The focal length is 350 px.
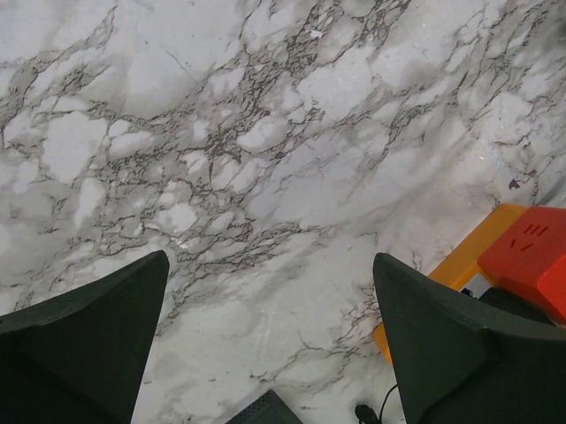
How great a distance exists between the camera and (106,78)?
0.257m

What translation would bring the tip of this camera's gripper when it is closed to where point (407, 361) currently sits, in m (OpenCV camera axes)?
(0.045, 0.027, -0.040)

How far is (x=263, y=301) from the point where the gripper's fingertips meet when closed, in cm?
14.5

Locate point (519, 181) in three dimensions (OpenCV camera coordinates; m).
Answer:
(0.189, -0.028, 0.278)

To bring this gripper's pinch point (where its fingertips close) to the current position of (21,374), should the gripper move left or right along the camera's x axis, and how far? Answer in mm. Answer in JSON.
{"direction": "left", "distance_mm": 45}

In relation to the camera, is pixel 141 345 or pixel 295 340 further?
pixel 295 340

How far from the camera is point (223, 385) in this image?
0.293 metres

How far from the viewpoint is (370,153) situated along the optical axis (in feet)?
0.889

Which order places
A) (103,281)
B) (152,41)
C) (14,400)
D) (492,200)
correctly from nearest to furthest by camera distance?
(14,400) → (103,281) → (152,41) → (492,200)

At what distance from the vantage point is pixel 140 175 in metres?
0.267

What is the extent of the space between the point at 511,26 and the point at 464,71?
4.8 centimetres

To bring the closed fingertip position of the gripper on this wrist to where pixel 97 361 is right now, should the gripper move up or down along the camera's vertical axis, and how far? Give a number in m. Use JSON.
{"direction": "down", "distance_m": 0.021}

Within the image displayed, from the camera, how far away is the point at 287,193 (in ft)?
0.895

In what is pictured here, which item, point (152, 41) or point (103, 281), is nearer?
point (103, 281)

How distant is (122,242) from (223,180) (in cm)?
9.4

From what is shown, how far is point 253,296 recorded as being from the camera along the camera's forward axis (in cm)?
28.3

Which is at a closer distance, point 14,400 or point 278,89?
point 14,400

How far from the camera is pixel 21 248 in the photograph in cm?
27.1

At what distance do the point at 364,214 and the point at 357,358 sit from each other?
12.4 centimetres

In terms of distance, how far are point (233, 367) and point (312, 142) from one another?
0.196 m

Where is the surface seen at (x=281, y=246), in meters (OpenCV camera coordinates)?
(-0.003, 0.024, 0.278)

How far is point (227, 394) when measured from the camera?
29.4cm

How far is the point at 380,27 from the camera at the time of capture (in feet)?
0.848

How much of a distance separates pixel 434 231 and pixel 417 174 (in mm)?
49

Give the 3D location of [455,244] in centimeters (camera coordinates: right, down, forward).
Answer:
(14.0, 2.3, 28.3)

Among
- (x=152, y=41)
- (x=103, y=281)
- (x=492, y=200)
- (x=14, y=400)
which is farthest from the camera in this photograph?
(x=492, y=200)

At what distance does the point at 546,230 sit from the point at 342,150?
14.5 cm
